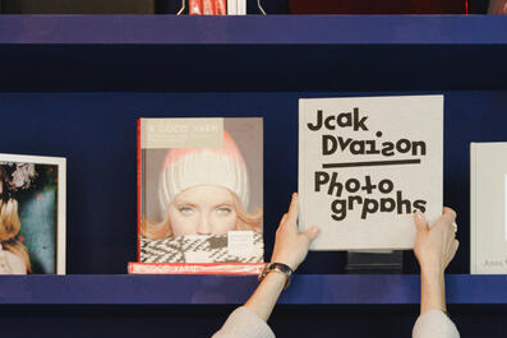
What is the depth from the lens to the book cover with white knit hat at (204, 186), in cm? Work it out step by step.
Edge pixels: (195, 117), (195, 274)
True size across the line of sight: about 29.7 cm
Apparent size = 274 - 117 = 157 px
Focal length: about 1080 px
Depth = focal length * true size / apparent size = 1080 * 29.7 / 157 = 204.3 cm
